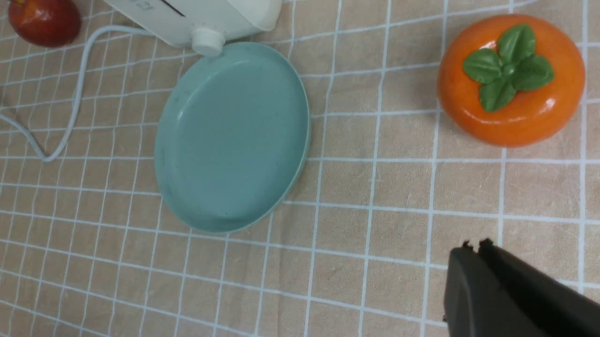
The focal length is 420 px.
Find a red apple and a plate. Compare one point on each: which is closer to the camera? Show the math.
Red apple: pixel (44, 20), depth ~ 55.3 cm
Plate: pixel (234, 130), depth ~ 43.3 cm
Compare the depths: 43.3 < 55.3
Closer: plate
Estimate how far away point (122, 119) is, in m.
0.528
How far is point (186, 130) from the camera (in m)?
0.464
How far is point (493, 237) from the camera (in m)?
0.305
